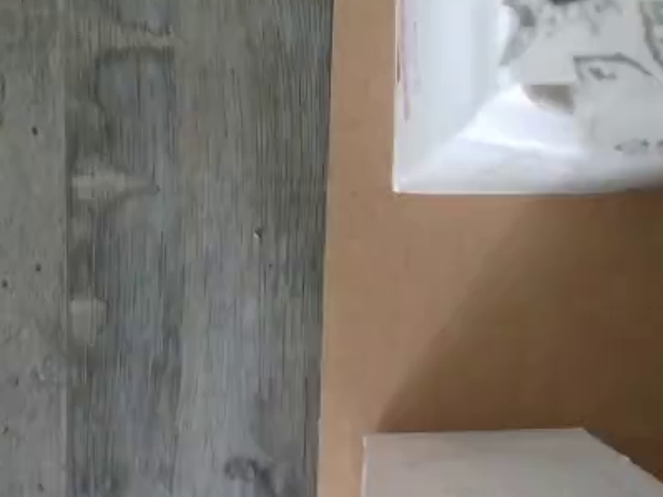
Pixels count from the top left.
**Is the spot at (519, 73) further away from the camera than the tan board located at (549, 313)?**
no

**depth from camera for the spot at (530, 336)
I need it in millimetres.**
295

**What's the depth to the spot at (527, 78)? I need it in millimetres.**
113

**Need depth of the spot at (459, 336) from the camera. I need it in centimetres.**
29.6

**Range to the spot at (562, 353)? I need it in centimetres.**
29.5

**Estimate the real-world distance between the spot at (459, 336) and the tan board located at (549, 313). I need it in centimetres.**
2.7

